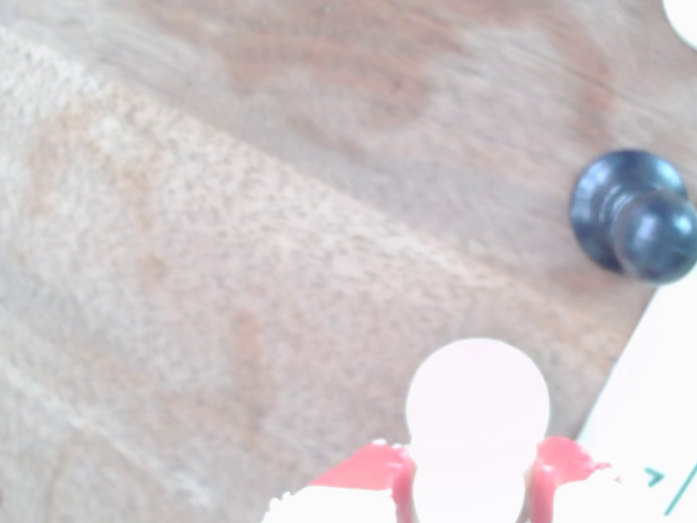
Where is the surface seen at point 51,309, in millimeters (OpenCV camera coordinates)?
(-55, 8, 139)

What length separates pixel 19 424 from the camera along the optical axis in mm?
146

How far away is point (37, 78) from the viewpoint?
0.131m

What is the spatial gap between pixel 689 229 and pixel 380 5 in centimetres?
5.7

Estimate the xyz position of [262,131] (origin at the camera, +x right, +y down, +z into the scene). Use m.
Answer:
(-0.014, -0.020, 0.127)

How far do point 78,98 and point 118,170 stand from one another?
1.5 centimetres

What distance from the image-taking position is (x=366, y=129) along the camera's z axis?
0.124 m

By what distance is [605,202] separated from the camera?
11.2cm

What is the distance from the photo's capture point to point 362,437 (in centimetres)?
13.4

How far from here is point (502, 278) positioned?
12.5cm

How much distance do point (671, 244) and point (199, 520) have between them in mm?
97

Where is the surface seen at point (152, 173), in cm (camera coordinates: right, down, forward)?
(-3.3, -1.5, 13.1)

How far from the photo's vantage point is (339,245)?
12.8 centimetres

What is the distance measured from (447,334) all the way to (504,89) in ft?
0.127

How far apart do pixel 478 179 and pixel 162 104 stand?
0.052 meters

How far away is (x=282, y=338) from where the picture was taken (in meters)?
0.133

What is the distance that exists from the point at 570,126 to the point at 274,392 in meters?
0.064

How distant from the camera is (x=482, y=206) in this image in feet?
0.406
